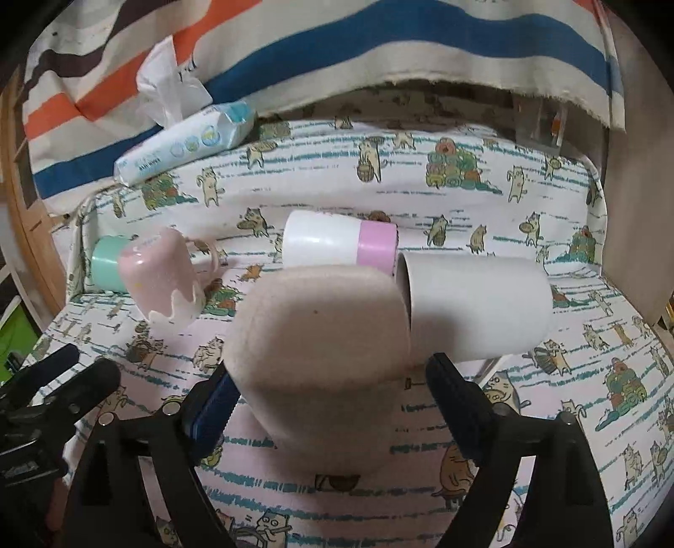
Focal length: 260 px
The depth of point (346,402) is 7.7 centimeters.
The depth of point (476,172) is 26.1 centimeters.
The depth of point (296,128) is 33.0 centimeters.
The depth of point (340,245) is 23.8 centimeters.
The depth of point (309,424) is 8.5 centimeters.
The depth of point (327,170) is 26.9 centimeters.
